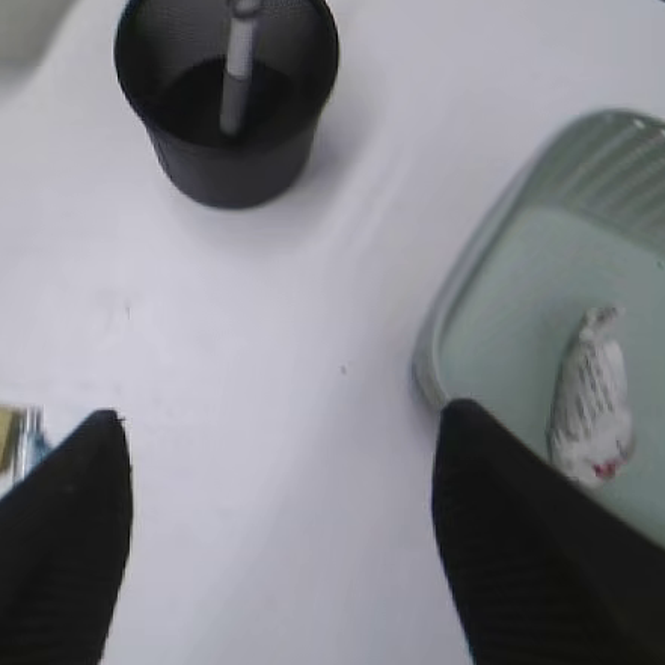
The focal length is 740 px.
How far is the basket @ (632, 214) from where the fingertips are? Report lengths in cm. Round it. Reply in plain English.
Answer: Distance from the fingertips to the basket @ (632, 214): 29 cm.
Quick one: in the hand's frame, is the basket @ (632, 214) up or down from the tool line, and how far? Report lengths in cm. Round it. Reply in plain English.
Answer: It's 3 cm down in the gripper's frame.
